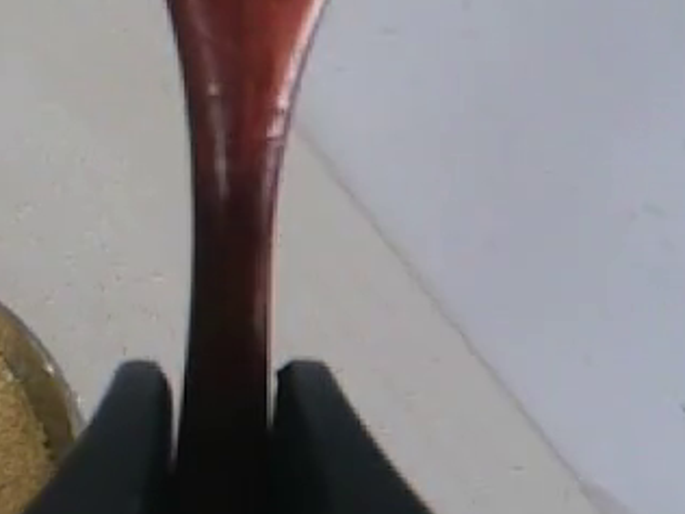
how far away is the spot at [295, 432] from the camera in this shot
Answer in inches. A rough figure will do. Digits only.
4
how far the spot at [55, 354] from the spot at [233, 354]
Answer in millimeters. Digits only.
316
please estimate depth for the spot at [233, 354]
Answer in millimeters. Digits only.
102
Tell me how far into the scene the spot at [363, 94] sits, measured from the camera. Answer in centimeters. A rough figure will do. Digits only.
51
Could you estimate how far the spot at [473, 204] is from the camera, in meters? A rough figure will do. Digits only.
0.48
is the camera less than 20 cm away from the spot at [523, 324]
no
